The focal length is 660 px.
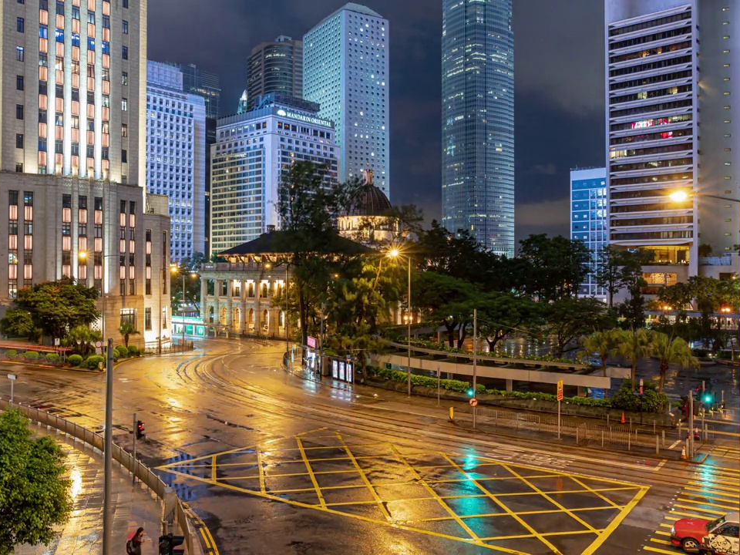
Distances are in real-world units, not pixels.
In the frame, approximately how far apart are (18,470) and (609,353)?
41.3 metres

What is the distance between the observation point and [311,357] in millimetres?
62970

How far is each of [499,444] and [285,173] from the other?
4158cm

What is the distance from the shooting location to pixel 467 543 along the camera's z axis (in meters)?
21.3

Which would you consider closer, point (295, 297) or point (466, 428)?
point (466, 428)

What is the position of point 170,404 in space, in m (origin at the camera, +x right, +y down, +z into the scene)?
(-13.87, 8.82, 45.46)

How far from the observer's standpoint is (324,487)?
2700 centimetres

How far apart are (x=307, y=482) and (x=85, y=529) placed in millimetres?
8936

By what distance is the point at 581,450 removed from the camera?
1354 inches

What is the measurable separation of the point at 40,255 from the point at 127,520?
63.1 meters

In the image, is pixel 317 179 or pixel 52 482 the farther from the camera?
pixel 317 179

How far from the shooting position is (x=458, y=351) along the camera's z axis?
52.8 meters

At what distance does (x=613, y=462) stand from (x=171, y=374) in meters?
40.9

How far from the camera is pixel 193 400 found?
47.2m

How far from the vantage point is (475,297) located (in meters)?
62.8

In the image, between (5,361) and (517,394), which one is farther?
(5,361)

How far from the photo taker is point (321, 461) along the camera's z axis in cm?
3117

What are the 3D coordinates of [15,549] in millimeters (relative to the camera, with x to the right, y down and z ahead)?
(-11263, 8622, 20564)

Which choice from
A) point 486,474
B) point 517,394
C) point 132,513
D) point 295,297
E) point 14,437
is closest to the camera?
point 14,437

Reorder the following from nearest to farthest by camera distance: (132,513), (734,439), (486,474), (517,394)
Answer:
(132,513)
(486,474)
(734,439)
(517,394)

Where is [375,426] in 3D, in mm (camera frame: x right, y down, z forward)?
(283, 8853, 39188)

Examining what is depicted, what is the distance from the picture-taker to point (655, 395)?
41440 mm

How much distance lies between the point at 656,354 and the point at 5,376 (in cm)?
5341
